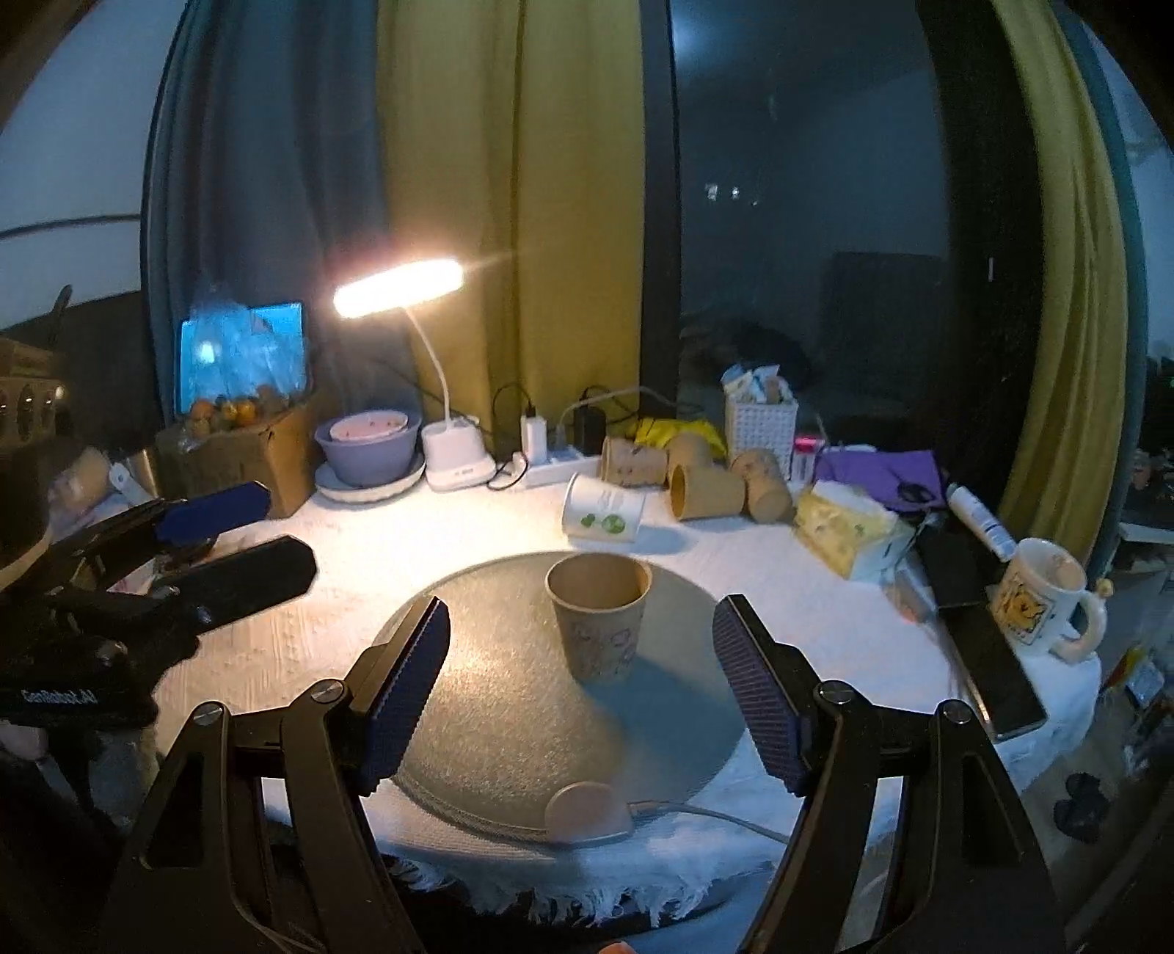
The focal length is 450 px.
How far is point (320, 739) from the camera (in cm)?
5.9
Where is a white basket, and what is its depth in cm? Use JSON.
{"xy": [752, 425], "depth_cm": 61.3}
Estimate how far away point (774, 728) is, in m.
0.07
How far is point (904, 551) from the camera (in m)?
0.41
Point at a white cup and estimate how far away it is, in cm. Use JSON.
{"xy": [596, 508], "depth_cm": 49.0}
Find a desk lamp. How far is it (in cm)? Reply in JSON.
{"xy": [458, 461], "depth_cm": 67.3}
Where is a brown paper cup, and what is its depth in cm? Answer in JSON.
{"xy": [596, 594], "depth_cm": 34.4}
